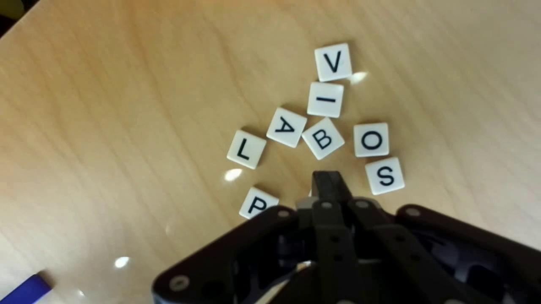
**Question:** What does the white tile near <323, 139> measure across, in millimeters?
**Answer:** 19

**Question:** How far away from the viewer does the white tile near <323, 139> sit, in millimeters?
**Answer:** 179

